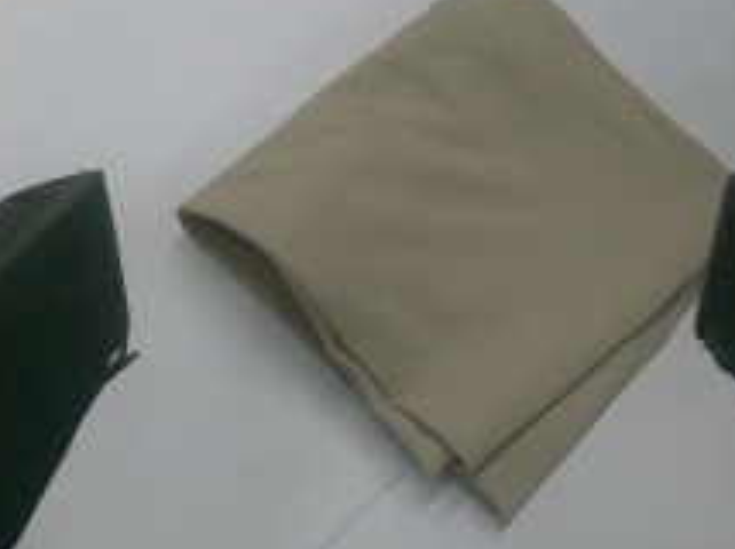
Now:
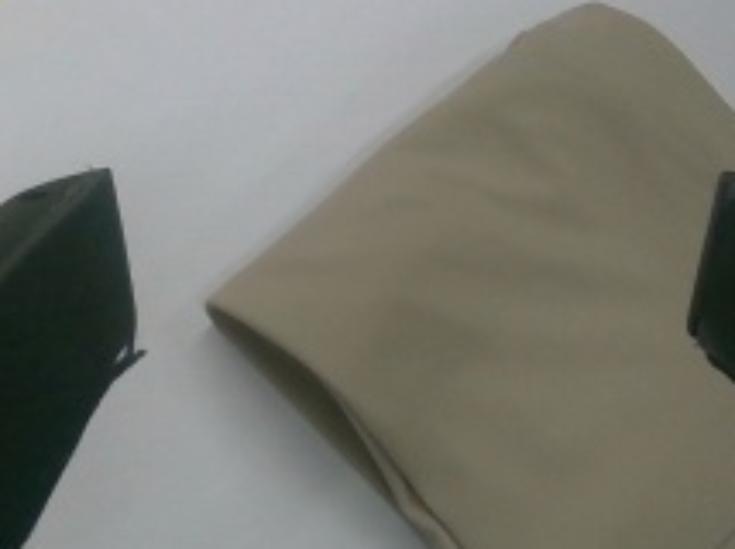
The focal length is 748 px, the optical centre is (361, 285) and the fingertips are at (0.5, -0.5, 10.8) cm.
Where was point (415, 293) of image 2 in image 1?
[351, 198]
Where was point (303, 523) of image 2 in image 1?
[254, 375]
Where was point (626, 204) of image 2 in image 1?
[522, 133]
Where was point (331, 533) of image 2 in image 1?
[276, 383]
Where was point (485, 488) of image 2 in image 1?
[397, 338]
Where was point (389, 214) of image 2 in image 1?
[329, 138]
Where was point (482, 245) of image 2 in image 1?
[404, 162]
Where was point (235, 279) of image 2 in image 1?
[203, 189]
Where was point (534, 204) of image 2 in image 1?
[447, 132]
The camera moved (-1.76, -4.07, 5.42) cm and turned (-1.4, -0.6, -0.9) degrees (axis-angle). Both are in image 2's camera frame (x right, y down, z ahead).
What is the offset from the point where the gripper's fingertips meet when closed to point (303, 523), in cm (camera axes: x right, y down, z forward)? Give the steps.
Match in image 1: (254, 375)
Lens distortion: small
Without the rotation = (254, 375) rotated by (1.4, 0.6, 0.9) degrees = (261, 355)
Parallax in y = 355 − 523 = -168 px
Pixels from centre = 355 − 285 = 70 px
Depth = (focal length × move down − pixels from centre × move ahead) / parallax = (748 × (-4.07) − 70 × 5.42) / (-168) = (-3044.36 − 379.4) / (-168) = -3423.76 / (-168) = 20.4 cm
Right of the camera = (x − centre x) × depth / focal length = (303 − 361) × 20.4 / 748 = -1.6 cm
Down from the camera = (y − centre y) × depth / focal length = (523 − 285) × 20.4 / 748 = 6.5 cm
From the fingertips = (right, down, depth) − fingertips = (-1.6, 6.5, 20.4) − (0.5, -0.5, 10.8) = (-2.1, 7.0, 9.6) cm
If I closed now, would that point be between the fingertips? no
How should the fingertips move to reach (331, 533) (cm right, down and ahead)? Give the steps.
Match in image 1: (276, 383)
Lens distortion: small
Without the rotation = (276, 383) rotated by (1.4, 0.6, 0.9) degrees = (283, 363)
Parallax in y = 363 − 533 = -170 px
Pixels from centre = 363 − 285 = 78 px
Depth = (focal length × move down − pixels from centre × move ahead) / parallax = (748 × (-4.07) − 78 × 5.42) / (-170) = (-3044.36 − 422.76) / (-170) = -3467.12 / (-170) = 20.4 cm
Right of the camera = (x − centre x) × depth / focal length = (331 − 361) × 20.4 / 748 = -0.8 cm
Down from the camera = (y − centre y) × depth / focal length = (533 − 285) × 20.4 / 748 = 6.8 cm
From the fingertips = (right, down, depth) − fingertips = (-0.8, 6.8, 20.4) − (0.5, -0.5, 10.8) = (-1.3, 7.3, 9.6) cm
If I closed now, would that point be between the fingertips? no
